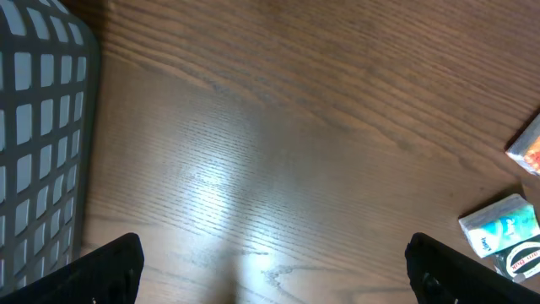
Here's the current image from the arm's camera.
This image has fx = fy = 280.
Left or right of the gripper: the green packet? right
How much farther forward along the gripper's pointing direction is the green packet than the fingertips? (Unit: inches) Number only. 7.2
